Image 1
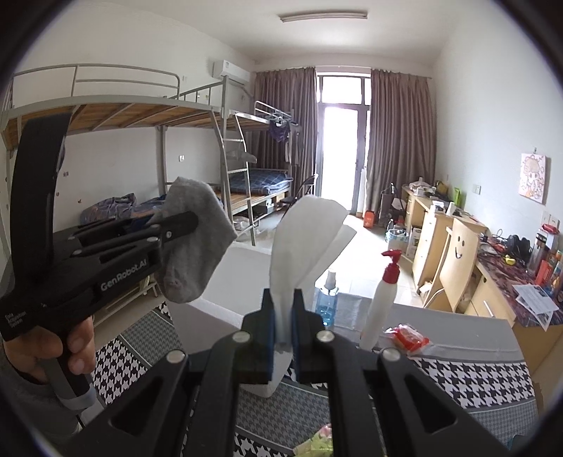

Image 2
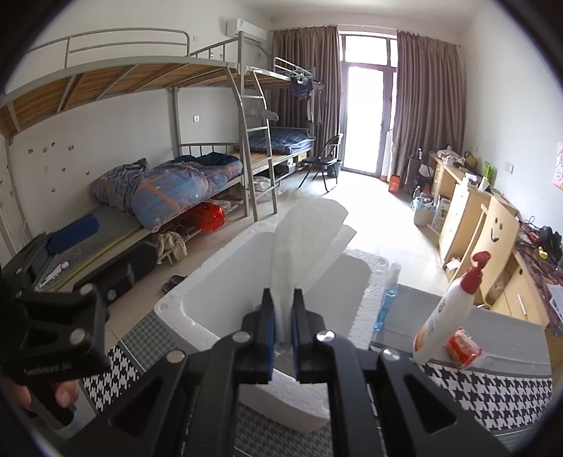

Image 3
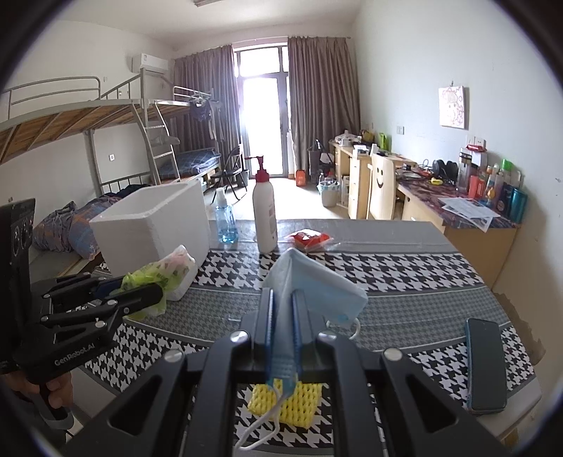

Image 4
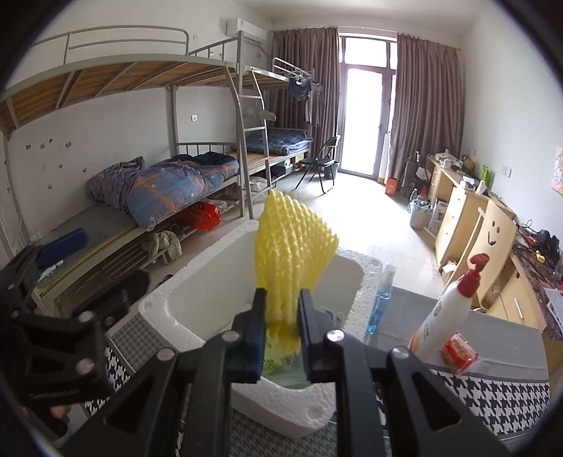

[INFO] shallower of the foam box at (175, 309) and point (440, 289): the foam box at (175, 309)
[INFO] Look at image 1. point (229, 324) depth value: 20.7 centimeters
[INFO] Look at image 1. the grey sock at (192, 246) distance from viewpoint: 17.2 centimeters
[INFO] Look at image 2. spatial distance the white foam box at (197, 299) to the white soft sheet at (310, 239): 13.3 centimeters
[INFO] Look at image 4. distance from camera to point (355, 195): 276.5 centimeters
